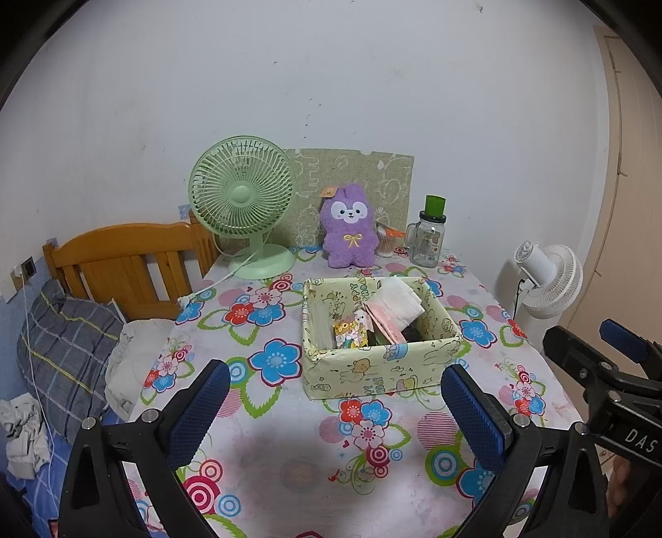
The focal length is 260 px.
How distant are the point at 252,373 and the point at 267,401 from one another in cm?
5.6

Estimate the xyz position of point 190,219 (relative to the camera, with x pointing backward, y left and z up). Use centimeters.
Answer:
(-62.2, 40.5, 19.7)

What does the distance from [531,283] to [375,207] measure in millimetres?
613

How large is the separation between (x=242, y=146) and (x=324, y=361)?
0.40 meters

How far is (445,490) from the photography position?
201 mm

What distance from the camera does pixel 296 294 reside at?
1.740ft

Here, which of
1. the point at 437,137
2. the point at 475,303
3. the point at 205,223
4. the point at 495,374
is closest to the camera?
the point at 495,374

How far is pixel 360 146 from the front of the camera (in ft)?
1.98

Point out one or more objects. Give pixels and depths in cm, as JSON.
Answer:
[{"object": "folded white cloth", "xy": [399, 300], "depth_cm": 36.3}, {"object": "pale yellow box", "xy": [372, 373], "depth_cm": 28.6}, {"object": "table", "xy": [298, 464], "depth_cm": 24.0}, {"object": "small colourful packet", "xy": [352, 331], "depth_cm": 33.3}, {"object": "wooden headboard", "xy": [124, 261], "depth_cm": 66.2}, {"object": "purple plush toy", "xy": [350, 226], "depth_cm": 60.6}]

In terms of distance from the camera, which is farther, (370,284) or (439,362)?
(370,284)

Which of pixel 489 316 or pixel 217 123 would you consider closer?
pixel 489 316

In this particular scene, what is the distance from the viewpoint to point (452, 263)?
0.68 m

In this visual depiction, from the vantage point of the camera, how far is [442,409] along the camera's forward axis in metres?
0.30

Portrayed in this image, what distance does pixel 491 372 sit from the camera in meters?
0.35

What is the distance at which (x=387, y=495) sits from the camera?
0.20 m

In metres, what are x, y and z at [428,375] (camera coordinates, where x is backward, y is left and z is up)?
(-0.308, -0.126, -0.114)

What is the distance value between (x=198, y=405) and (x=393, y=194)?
717mm

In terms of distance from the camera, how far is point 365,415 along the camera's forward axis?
0.988 feet
